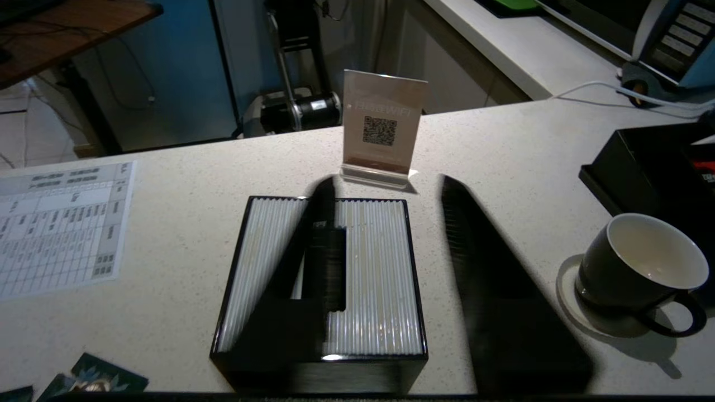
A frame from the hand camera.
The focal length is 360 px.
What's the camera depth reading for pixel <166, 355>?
35.0 cm.
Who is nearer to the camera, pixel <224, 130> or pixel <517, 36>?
Pixel <517, 36>.
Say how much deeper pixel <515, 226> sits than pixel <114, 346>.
14.4 cm.
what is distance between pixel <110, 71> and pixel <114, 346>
156.4 cm.
